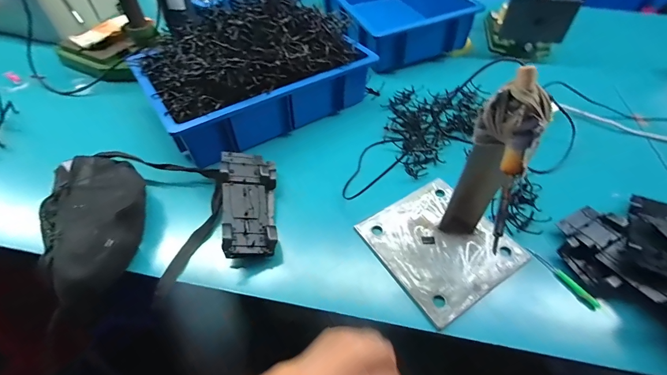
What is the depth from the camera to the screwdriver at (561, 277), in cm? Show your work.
Edges: (527, 248), (599, 309)
Physical size across the line of sight ≈ 13.9 cm
Apparent size = √((599 − 527)² + (309 − 248)²) = 94 px
Focal length ≈ 320 px
Distance = focal length × physical size ÷ apparent size = 320 × 13.9 ÷ 94 = 47.3 cm
